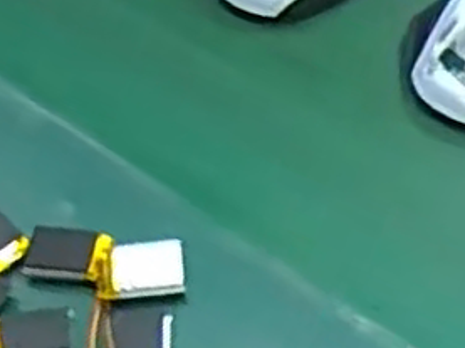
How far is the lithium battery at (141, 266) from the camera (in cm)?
40.7
